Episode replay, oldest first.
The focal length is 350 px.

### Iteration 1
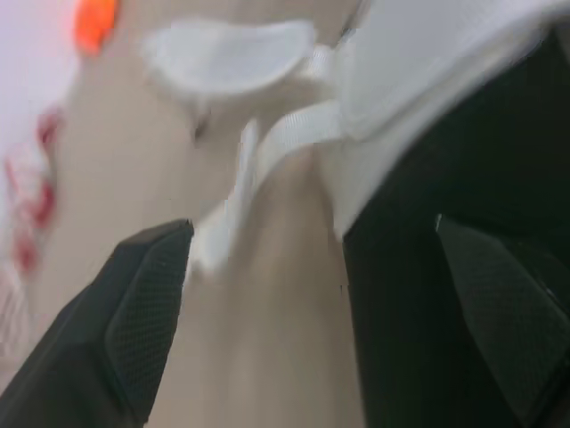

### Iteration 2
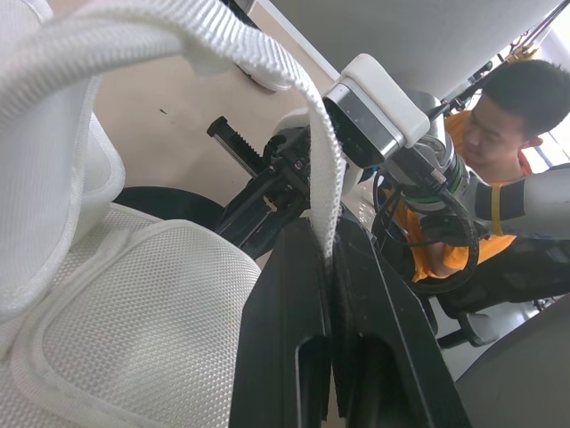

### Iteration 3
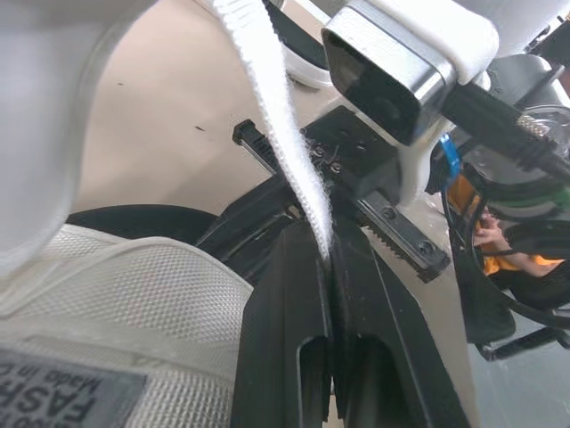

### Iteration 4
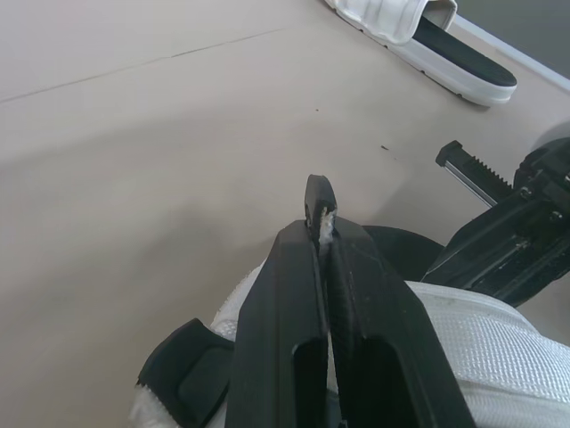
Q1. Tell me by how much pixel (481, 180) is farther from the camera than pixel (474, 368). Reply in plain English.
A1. Along the optical axis, pixel (481, 180) is offset behind pixel (474, 368) by 8.9 cm.

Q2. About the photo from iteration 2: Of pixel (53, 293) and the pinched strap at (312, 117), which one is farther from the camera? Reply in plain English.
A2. Of the two, the pinched strap at (312, 117) and pixel (53, 293), the farther is pixel (53, 293).

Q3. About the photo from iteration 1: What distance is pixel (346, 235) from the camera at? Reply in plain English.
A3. Pixel (346, 235) appears at a camera distance of 12.4 cm.

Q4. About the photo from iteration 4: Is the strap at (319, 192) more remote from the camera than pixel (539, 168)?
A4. no

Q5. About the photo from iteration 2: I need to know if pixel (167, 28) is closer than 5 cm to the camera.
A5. no

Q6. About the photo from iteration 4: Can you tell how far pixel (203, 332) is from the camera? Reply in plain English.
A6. In camera coordinates, pixel (203, 332) has a depth of 8.9 cm.

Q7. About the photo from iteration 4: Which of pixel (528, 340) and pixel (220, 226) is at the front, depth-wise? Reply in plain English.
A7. Between pixel (528, 340) and pixel (220, 226), the one closer to the camera is pixel (528, 340).

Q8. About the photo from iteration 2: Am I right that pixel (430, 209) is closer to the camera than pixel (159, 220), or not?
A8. no

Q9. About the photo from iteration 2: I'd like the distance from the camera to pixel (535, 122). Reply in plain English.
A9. The depth of pixel (535, 122) is 75.7 cm.

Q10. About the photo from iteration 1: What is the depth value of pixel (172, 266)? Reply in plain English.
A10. Pixel (172, 266) lies at roughly 8.4 cm from the camera.

